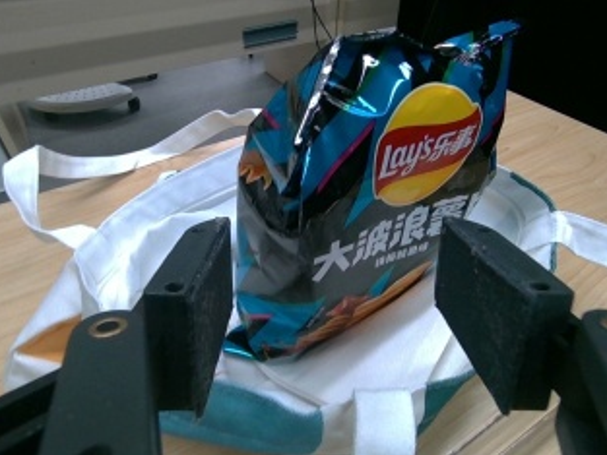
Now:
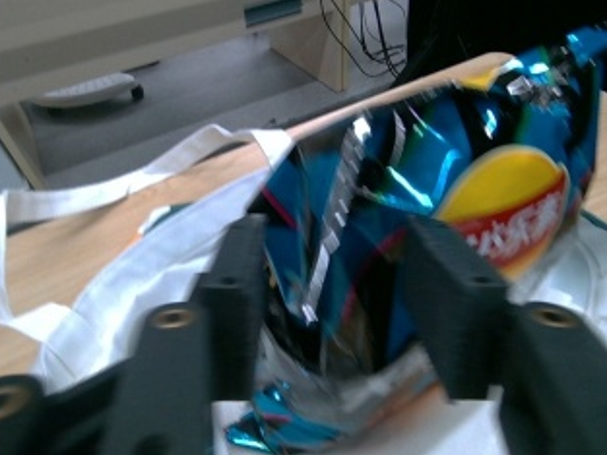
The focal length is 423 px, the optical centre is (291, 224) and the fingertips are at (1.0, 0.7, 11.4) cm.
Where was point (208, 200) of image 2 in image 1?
[211, 160]
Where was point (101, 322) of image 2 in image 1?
[119, 247]
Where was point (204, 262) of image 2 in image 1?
[204, 214]
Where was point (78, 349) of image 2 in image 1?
[101, 262]
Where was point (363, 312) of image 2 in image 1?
[332, 191]
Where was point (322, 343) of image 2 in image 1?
[300, 209]
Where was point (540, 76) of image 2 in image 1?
[465, 46]
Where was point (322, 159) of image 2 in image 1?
[308, 69]
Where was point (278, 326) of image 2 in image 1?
[267, 211]
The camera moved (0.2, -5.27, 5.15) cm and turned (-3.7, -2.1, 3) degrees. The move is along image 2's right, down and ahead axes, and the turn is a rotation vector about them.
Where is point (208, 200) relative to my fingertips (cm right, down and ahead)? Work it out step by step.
Same point in image 1: (211, 160)
Lens distortion: small
With the camera's turn undone = (211, 160) rotated by (3.7, 2.1, -3) degrees = (222, 136)
Parallax in y = 136 − 200 = -64 px
Pixels from centre = 136 − 224 = -88 px
Depth = (focal length × move down − pixels from centre × move ahead) ÷ parallax = (423 × (-5.27) − (-88) × 5.15) ÷ (-64) = (-2229.21 − (-453.2)) ÷ (-64) = -1776.01 ÷ (-64) = 27.8 cm
Right of the camera = (x − centre x) × depth ÷ focal length = (208 − 291) × 27.8 ÷ 423 = -5.5 cm
Down from the camera = (y − centre y) × depth ÷ focal length = (200 − 224) × 27.8 ÷ 423 = -1.6 cm
Offset = (right, down, depth) − fingertips = (-5.5, -1.6, 27.8) − (1.0, 0.7, 11.4) = (-6.5, -2.3, 16.4) cm
Between the fingers? no
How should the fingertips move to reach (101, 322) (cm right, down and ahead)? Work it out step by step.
Same point in image 1: (119, 247)
Lens distortion: small
With the camera's turn undone = (119, 247) rotated by (3.7, 2.1, -3) degrees = (138, 228)
Parallax in y = 228 − 322 = -94 px
Pixels from centre = 228 − 224 = 4 px
Depth = (focal length × move down − pixels from centre × move ahead) ÷ parallax = (423 × (-5.27) − 4 × 5.15) ÷ (-94) = (-2229.21 − 20.6) ÷ (-94) = -2249.81 ÷ (-94) = 23.9 cm
Right of the camera = (x − centre x) × depth ÷ focal length = (101 − 291) × 23.9 ÷ 423 = -10.7 cm
Down from the camera = (y − centre y) × depth ÷ focal length = (322 − 224) × 23.9 ÷ 423 = 5.5 cm
Offset = (right, down, depth) − fingertips = (-10.7, 5.5, 23.9) − (1.0, 0.7, 11.4) = (-11.7, 4.8, 12.5) cm
Between the fingers? no
